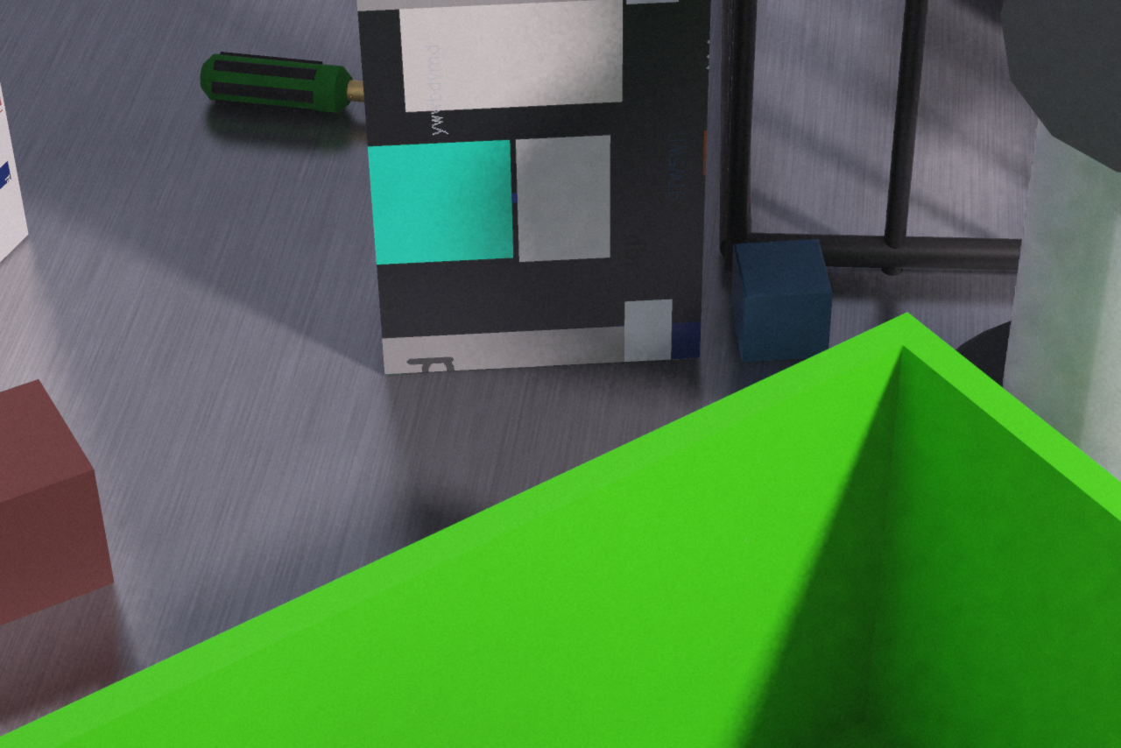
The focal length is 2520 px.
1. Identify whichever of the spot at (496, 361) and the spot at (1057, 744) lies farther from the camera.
The spot at (496, 361)
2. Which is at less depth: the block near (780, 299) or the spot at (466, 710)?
The spot at (466, 710)
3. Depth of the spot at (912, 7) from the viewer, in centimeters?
Roughly 68.3 centimetres
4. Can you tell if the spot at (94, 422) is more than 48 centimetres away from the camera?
Yes
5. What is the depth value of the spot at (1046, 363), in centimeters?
Roughly 60.7 centimetres
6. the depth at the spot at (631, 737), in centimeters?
Roughly 55.1 centimetres
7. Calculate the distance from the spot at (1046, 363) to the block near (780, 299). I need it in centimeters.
Roughly 10.8 centimetres
